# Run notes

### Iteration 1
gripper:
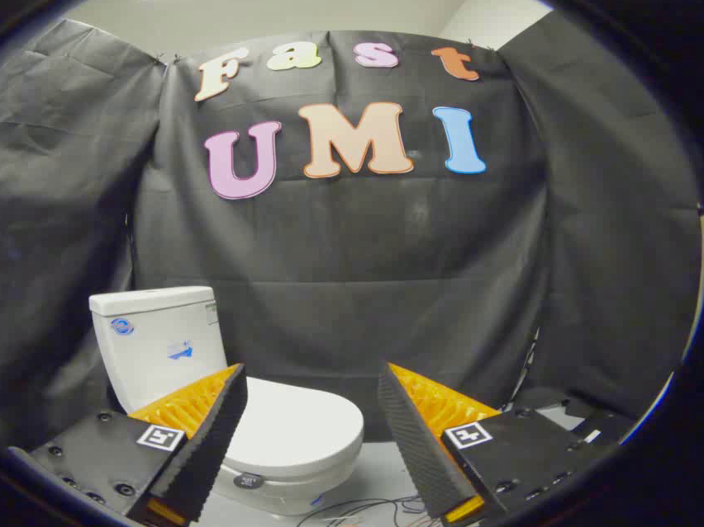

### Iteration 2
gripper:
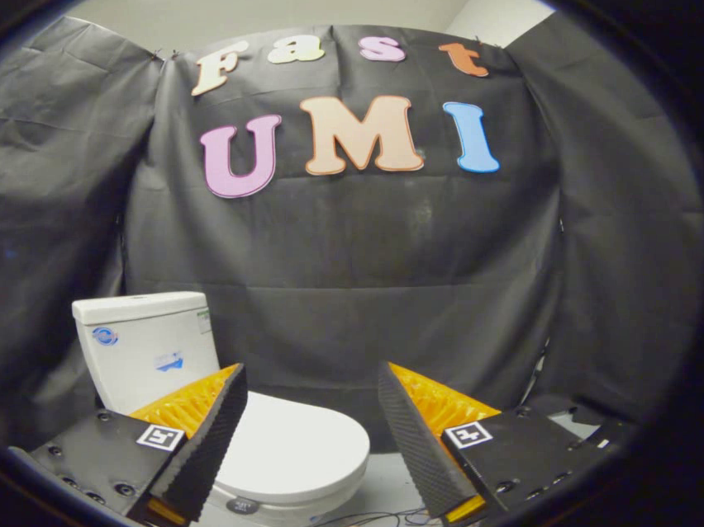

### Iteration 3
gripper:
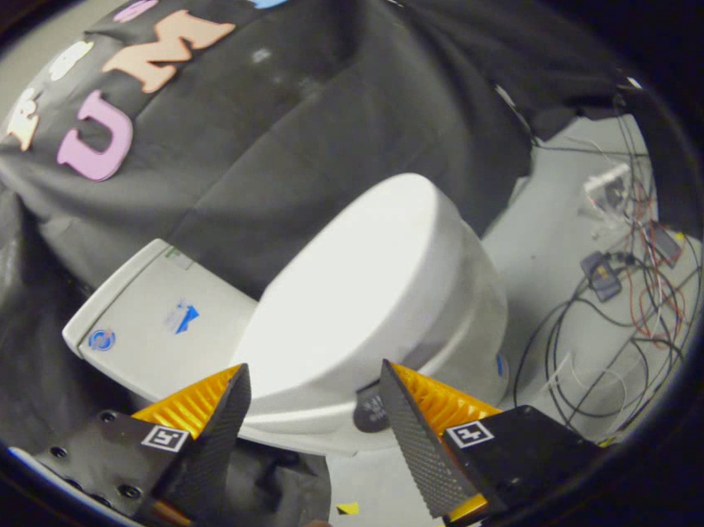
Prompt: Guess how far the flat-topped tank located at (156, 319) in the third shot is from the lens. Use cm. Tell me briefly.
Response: Around 37 cm.

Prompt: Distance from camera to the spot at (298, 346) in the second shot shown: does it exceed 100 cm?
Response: No.


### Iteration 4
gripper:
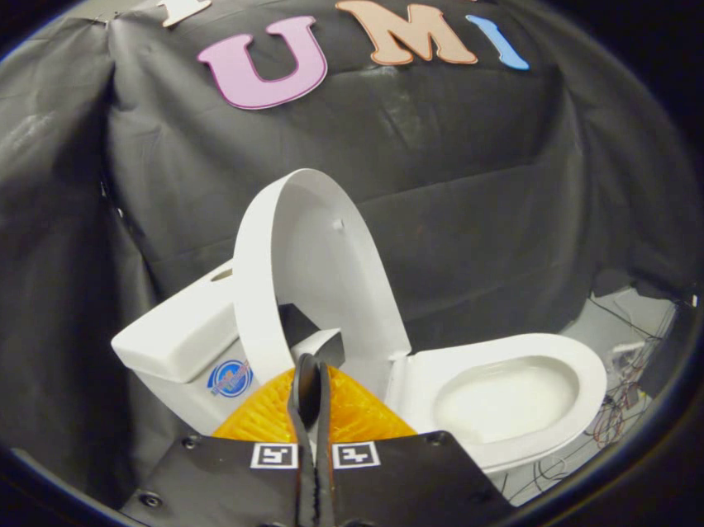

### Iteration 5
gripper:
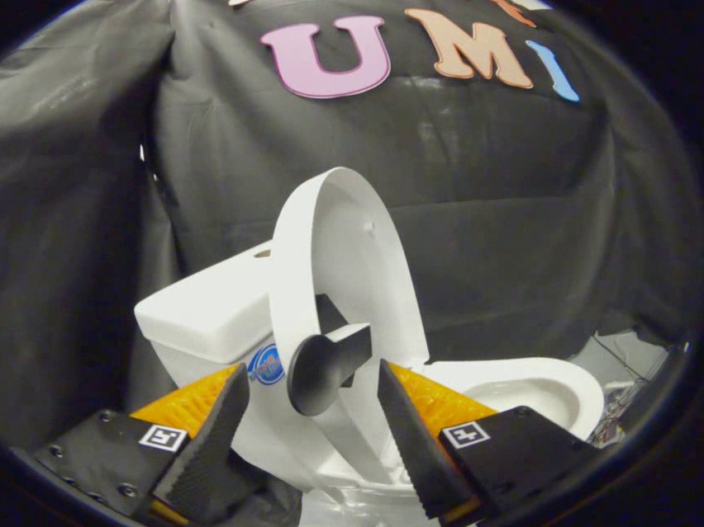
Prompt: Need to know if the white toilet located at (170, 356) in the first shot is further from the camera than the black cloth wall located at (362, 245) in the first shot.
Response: No.

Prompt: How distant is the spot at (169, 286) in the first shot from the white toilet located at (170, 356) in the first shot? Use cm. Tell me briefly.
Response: About 43 cm, straight-line.

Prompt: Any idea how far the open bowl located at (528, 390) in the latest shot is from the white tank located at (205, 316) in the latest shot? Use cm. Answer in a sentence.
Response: They're about 52 cm apart.

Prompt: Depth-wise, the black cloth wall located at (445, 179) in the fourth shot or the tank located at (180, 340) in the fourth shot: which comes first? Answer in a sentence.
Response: The tank is the nearer one.

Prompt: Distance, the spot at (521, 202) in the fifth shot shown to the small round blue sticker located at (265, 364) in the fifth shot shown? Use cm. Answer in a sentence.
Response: My estimate is 72 cm.

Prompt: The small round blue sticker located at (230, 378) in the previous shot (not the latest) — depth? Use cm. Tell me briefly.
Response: Looks like 19 cm.

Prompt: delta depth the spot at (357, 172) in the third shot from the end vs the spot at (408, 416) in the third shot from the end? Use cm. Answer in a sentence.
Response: The spot at (357, 172) in the third shot from the end sits 58 cm further back.

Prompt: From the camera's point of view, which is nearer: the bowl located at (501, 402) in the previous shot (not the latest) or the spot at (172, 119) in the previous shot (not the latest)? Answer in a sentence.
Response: The nearer one is the bowl located at (501, 402) in the previous shot (not the latest).

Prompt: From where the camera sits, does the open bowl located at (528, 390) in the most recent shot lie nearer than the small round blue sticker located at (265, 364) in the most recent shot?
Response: No.

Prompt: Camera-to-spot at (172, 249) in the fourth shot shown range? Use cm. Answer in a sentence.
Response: It's 55 cm away.

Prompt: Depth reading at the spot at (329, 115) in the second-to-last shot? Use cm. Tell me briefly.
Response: 52 cm from the camera.

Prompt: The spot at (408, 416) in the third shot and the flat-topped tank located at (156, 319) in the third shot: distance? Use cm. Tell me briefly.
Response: Around 45 cm.

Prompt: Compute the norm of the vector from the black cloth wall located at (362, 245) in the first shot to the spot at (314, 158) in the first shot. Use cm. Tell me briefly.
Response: Approximately 35 cm.

